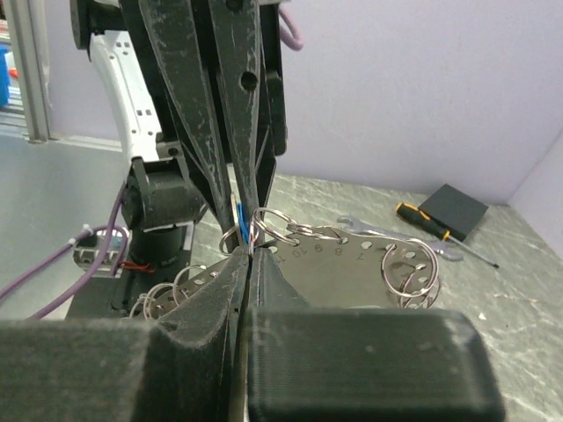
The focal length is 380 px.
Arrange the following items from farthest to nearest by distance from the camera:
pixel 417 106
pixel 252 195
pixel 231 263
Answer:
1. pixel 417 106
2. pixel 252 195
3. pixel 231 263

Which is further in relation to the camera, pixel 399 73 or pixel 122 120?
pixel 399 73

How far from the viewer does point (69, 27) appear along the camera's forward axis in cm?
59.2

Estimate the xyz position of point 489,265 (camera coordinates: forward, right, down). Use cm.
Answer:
(67.9, 36.5, 9.7)

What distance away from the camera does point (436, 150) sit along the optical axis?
80.2 cm

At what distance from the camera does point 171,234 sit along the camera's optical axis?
46.8cm

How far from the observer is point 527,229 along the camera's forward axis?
81.0 centimetres

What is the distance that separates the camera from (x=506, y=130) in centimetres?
79.0

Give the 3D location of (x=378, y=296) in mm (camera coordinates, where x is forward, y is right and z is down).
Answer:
(160, 40, 36)

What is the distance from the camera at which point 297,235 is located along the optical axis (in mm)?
150

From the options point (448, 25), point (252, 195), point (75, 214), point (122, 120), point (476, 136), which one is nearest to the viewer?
point (252, 195)

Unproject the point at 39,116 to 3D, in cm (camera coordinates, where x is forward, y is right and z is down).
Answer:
(64.6, -42.3, -16.5)

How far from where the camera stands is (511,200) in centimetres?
90.0

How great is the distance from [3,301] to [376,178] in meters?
0.681

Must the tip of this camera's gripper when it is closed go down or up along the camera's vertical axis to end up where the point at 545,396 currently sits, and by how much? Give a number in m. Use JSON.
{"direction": "down", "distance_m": 0.214}

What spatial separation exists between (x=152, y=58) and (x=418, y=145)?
700mm

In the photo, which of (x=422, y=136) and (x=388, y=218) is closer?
(x=388, y=218)

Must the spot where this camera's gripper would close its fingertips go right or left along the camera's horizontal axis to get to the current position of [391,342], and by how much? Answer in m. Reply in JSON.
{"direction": "right", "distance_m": 0.020}

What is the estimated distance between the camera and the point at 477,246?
718 millimetres

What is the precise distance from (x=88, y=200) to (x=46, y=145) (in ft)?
0.590

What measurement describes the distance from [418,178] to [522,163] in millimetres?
231

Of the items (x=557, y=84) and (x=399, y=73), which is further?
(x=557, y=84)

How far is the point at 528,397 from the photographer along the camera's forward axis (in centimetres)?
47.6

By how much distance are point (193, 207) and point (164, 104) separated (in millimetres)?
239

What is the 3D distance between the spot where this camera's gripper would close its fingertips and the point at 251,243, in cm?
0.7

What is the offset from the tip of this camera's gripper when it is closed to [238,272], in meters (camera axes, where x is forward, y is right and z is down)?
(-0.036, -0.002, 0.000)

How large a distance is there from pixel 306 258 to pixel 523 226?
2.749 ft
